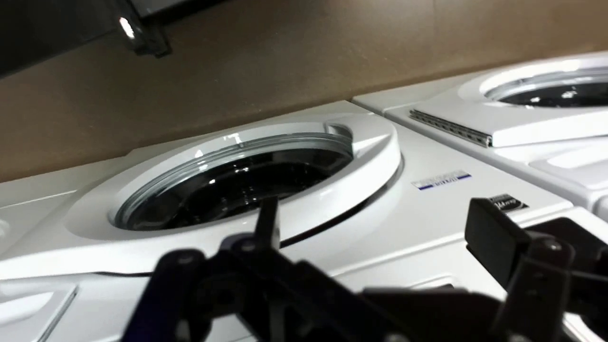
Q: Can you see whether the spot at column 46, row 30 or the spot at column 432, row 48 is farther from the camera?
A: spot at column 432, row 48
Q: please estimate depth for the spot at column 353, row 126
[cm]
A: 56.6
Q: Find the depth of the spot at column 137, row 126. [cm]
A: 91.8
